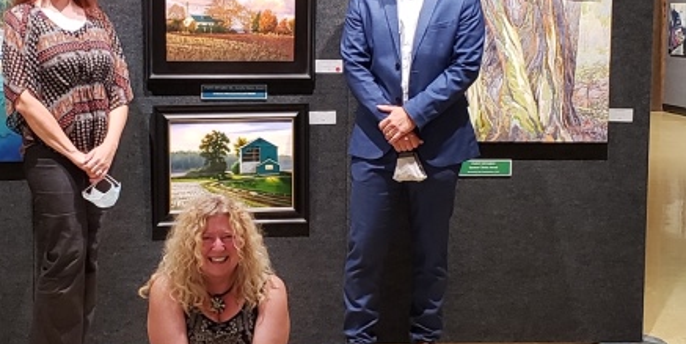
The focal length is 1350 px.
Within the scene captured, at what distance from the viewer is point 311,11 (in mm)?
5285

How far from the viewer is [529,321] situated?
5612 mm

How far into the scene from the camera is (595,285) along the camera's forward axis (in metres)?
5.63

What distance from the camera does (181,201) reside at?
5289 millimetres

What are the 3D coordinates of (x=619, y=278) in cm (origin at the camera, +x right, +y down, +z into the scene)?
(113, 44, 564)

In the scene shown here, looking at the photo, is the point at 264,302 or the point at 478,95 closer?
the point at 264,302

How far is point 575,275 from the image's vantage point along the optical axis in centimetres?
562

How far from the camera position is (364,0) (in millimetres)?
5020

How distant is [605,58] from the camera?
5.49 m

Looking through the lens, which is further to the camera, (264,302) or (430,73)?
(430,73)

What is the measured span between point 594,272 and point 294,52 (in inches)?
60.8

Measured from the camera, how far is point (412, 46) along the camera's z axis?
5.01 m

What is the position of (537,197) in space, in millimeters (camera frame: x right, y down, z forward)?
(790, 101, 5552)

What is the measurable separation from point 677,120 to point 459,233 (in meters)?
11.1

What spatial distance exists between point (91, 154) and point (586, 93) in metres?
2.02

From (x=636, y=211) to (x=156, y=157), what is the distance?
1.99 metres

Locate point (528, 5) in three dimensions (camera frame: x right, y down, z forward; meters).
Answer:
(0.74, -0.66, 5.42)

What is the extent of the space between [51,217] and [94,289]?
0.38 metres

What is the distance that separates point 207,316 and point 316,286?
1645 millimetres

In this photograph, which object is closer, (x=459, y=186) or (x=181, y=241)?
(x=181, y=241)

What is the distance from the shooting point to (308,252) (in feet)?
17.8
